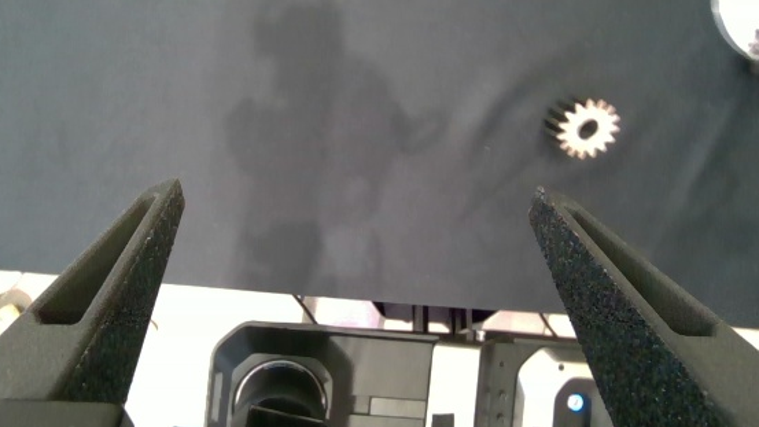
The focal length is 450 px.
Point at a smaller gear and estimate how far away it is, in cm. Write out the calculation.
Location: (584, 122)
Opposite edges: (558, 141), (615, 112)
Size in the image = sqrt((615 - 558)**2 + (141 - 112)**2) = 64 px
Actual size ~ 4.4 cm
Depth = focal length * actual size / size in the image = 450 * 4.4 / 64 = 30.9 cm
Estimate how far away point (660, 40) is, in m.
0.32
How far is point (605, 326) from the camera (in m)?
0.09
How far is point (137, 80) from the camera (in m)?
0.32
